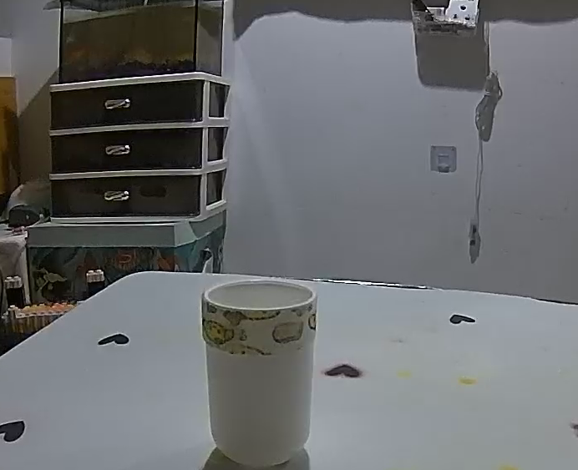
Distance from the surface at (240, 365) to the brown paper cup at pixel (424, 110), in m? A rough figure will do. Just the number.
No brown paper cup visible.

